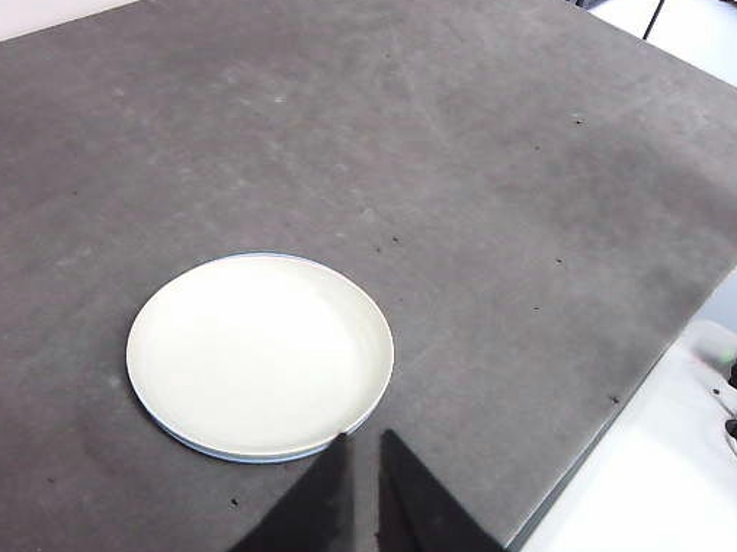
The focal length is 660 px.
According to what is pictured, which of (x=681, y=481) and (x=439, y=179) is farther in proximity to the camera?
(x=439, y=179)

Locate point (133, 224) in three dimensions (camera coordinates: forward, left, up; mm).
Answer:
(621, 220, 48)

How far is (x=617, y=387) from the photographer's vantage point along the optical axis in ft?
1.858

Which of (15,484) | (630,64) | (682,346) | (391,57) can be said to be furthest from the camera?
(630,64)

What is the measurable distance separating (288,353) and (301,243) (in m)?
0.135

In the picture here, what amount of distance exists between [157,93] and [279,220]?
244 millimetres

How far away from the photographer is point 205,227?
630 millimetres

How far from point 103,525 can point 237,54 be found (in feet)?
1.977

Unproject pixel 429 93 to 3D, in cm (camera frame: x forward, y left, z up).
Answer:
(84.0, -7.7, 23.0)

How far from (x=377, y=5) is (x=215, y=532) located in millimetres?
792

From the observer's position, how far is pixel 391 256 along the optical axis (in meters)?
0.635

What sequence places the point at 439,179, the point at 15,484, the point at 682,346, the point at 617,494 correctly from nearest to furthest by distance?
1. the point at 15,484
2. the point at 617,494
3. the point at 682,346
4. the point at 439,179

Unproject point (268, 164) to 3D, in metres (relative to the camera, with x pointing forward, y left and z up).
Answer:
(0.704, 0.106, 0.118)

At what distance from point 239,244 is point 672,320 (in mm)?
416

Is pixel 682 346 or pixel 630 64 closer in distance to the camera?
pixel 682 346

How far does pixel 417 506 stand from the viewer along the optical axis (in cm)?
9.1

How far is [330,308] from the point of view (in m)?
0.573

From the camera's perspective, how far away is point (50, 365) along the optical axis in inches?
20.02

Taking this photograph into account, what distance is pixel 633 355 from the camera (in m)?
0.593

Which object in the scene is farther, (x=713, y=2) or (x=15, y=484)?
(x=713, y=2)

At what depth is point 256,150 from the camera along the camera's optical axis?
2.357 feet

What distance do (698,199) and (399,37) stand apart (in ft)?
1.460

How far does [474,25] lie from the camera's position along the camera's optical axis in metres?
0.978
